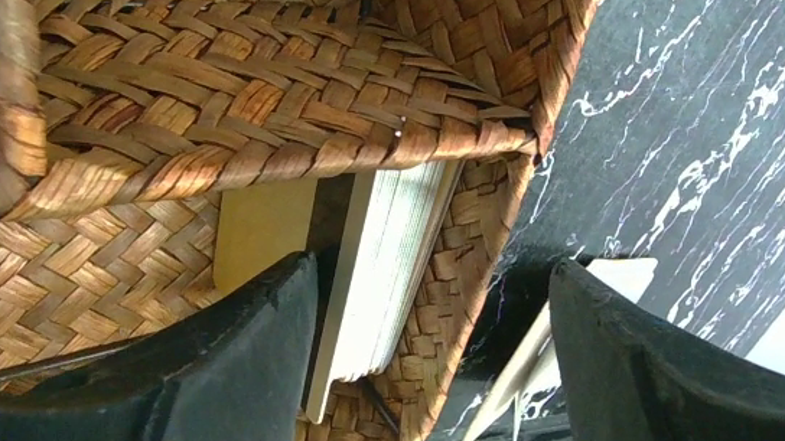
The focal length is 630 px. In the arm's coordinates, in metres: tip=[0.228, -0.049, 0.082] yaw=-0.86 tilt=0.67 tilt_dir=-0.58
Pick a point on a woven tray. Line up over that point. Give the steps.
Woven tray: pixel (202, 95)
Where the gripper would land: (407, 243)
Gap right in the image ~ -0.036 m
Gap up in the image ~ 0.050 m
Image right, in the arm's axes = (cos(yaw), sin(yaw)) = (cos(-0.86), sin(-0.86)) = (0.652, -0.758)
Image up, in the arm's axes = (-sin(yaw), cos(yaw)) = (0.758, 0.652)
Move = gap right * image right + gap up * image up = -0.036 * (0.652, -0.758) + 0.050 * (0.758, 0.652) = (0.014, 0.060) m
Goal = tip + move = (0.228, -0.049) + (0.014, 0.060) = (0.242, 0.011) m
Length of the move = sqrt(0.014**2 + 0.060**2) = 0.062 m
Lined up already (within 0.02 m)? 0.062 >= 0.02, so no
